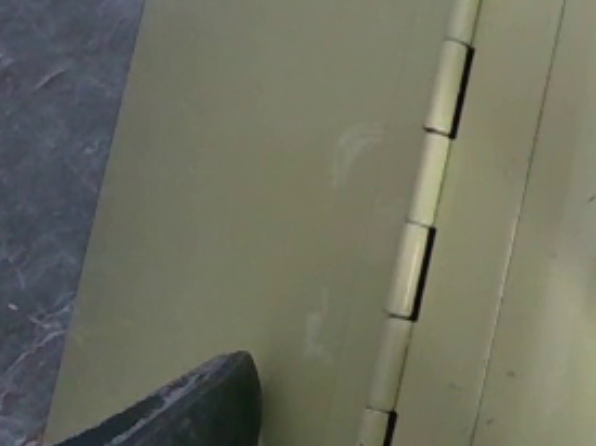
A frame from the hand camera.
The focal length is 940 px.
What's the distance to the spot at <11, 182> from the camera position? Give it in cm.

27.4 centimetres

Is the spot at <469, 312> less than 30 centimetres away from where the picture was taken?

Yes

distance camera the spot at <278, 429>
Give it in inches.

5.7 inches

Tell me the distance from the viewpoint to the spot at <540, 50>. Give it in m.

0.115 metres

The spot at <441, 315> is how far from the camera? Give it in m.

0.119 metres

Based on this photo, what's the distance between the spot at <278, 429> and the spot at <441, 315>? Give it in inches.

1.6 inches

